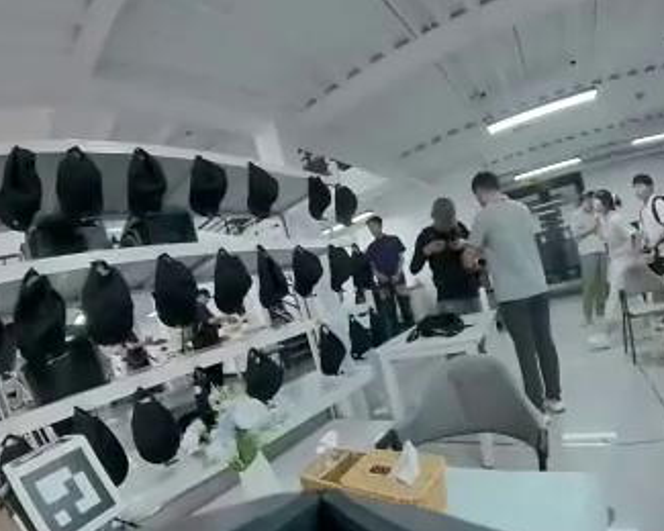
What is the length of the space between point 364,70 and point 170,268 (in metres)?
2.48

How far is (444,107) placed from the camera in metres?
3.47

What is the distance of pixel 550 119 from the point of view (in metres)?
3.97

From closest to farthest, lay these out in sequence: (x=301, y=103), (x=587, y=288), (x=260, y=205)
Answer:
(x=260, y=205), (x=301, y=103), (x=587, y=288)

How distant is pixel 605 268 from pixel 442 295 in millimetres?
3003

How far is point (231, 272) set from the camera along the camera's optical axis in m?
1.16

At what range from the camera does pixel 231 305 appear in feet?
3.88

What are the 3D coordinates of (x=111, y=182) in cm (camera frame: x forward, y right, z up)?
(119.1, -94.1, 40.0)

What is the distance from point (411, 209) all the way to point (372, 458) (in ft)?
18.05

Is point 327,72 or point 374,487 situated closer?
point 374,487

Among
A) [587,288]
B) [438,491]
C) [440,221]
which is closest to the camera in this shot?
[438,491]

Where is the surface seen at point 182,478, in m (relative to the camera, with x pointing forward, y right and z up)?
(0.827, -0.524, -0.713)

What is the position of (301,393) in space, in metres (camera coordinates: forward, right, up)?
(1.638, -0.175, -0.720)

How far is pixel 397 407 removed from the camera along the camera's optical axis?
170.2 cm

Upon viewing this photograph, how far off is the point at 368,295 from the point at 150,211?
1413 mm

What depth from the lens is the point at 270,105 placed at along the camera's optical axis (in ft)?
8.73

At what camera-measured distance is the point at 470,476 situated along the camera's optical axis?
523mm

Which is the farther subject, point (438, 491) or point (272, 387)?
point (272, 387)

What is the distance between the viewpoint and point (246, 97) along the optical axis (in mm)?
2472

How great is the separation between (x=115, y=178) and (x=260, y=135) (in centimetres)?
165.9

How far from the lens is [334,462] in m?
0.61

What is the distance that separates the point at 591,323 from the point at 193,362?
182.81 inches

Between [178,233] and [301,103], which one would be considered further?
[301,103]
